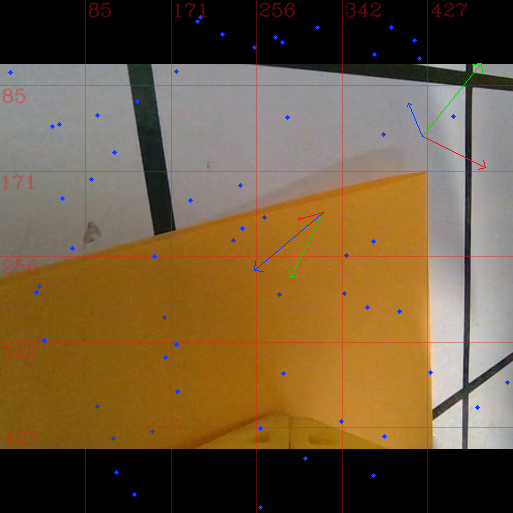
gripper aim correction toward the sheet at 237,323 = left by 0.009 metres / up by 0.030 metres
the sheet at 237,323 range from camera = 0.079 metres
